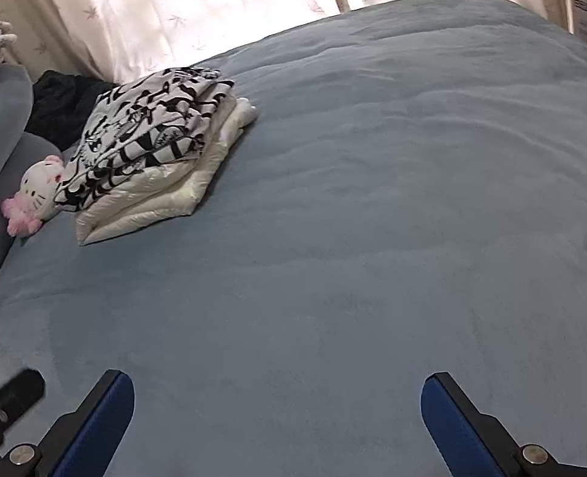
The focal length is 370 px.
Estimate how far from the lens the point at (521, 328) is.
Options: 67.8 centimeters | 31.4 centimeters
31.4 centimeters
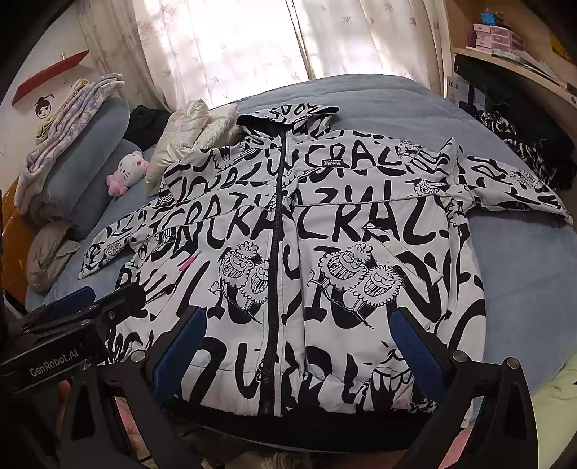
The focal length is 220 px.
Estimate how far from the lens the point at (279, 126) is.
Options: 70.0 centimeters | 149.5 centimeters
70.0 centimeters
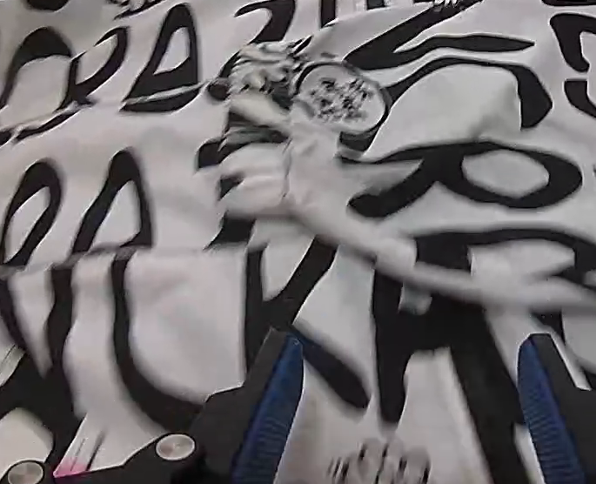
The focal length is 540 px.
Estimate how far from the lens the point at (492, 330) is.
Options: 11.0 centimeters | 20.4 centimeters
20.4 centimeters
